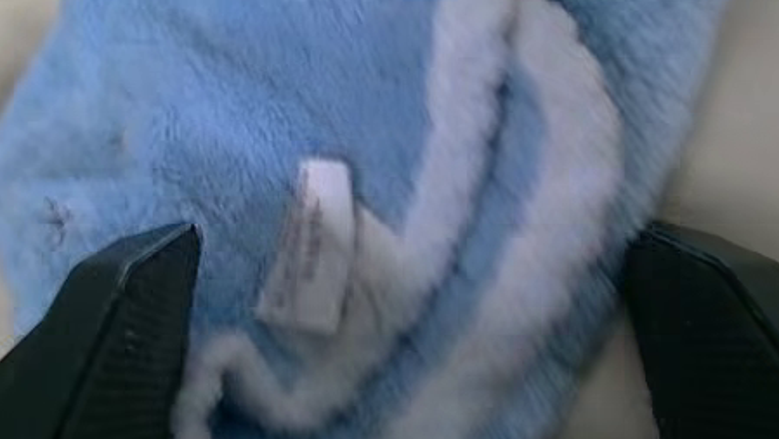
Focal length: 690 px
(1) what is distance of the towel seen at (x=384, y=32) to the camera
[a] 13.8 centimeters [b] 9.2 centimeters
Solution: [b] 9.2 centimeters
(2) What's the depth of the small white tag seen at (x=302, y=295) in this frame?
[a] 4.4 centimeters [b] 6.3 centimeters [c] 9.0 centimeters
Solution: [c] 9.0 centimeters
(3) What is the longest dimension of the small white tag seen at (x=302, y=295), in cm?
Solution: 2.3 centimeters
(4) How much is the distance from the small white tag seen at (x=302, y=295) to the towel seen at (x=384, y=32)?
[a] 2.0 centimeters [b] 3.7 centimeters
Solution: [b] 3.7 centimeters
